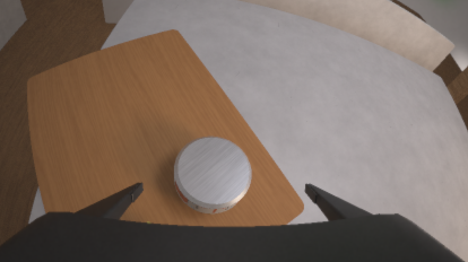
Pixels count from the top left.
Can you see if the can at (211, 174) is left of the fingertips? yes
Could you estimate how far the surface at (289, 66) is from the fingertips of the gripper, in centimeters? Roughly 33.9 centimeters.
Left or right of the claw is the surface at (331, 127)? For the surface at (331, 127), it's right.
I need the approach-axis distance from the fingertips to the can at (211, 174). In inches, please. About 3.7 inches.
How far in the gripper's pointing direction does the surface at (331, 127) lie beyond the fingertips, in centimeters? Around 21.8 centimeters forward.
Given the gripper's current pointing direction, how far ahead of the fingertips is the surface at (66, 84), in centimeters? About 17.4 centimeters.
